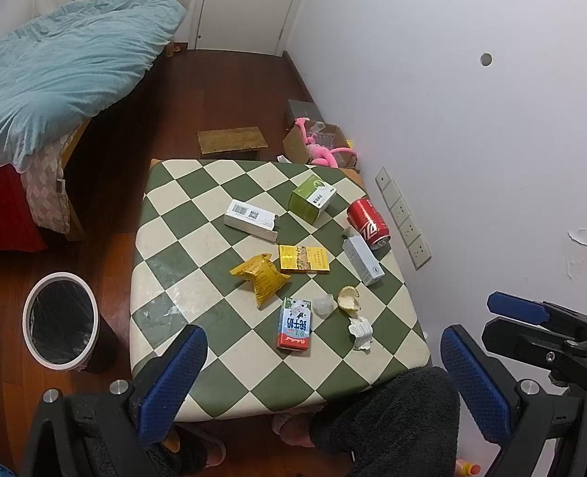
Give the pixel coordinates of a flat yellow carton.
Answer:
(304, 259)

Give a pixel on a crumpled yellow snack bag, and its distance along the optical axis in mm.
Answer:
[264, 277], 490 mm

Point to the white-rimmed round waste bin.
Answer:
[62, 321]

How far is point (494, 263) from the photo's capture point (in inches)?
25.81

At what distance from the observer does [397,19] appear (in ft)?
3.029

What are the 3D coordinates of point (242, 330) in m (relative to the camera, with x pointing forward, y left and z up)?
(0.473, 0.092, -0.160)

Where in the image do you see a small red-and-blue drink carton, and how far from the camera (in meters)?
[295, 324], 0.468 meters

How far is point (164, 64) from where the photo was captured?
72.31 inches

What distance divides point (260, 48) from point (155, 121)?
1.585 metres

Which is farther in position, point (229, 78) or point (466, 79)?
point (229, 78)

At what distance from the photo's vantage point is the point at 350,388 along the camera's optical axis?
1.480ft

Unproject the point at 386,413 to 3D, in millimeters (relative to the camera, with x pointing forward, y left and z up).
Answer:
(403, -153, -304)

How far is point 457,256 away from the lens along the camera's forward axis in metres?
0.789

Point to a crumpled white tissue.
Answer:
(361,331)

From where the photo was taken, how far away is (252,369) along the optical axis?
1.431 ft

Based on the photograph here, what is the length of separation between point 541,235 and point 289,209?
0.651 m

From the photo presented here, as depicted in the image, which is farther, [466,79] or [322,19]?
[322,19]

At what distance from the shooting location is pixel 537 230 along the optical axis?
521mm

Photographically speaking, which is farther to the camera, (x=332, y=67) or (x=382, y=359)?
(x=332, y=67)

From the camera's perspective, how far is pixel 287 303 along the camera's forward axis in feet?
1.597

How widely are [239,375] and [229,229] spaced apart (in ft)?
0.977

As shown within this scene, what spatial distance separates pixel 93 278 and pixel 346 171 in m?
0.958

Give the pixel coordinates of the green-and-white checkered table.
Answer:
[173,226]
